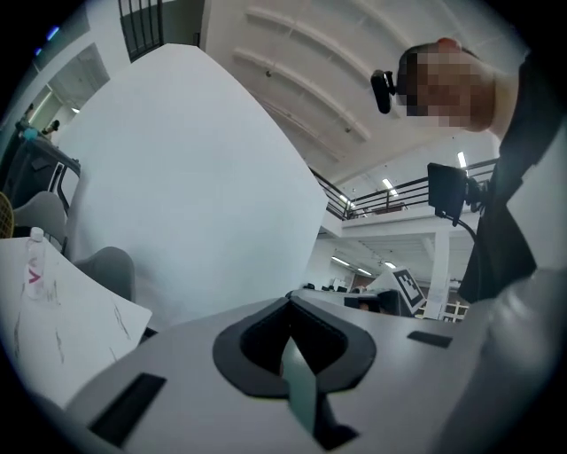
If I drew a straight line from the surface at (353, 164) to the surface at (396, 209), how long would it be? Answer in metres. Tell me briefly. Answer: A string stretched from the surface at (353, 164) to the surface at (396, 209) would measure 2.463 metres.
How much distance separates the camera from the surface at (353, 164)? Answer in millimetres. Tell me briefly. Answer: The camera is separated from the surface at (353, 164) by 4107 millimetres.
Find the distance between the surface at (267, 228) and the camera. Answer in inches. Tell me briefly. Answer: In this image, the depth of the surface at (267, 228) is roughly 47.6 inches.
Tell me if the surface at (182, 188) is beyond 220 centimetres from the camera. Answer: nope
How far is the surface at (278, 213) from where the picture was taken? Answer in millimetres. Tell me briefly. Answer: The surface at (278, 213) has a depth from the camera of 1266 millimetres.
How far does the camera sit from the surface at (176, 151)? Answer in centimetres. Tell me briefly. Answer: In camera coordinates, the surface at (176, 151) has a depth of 89.8 centimetres.
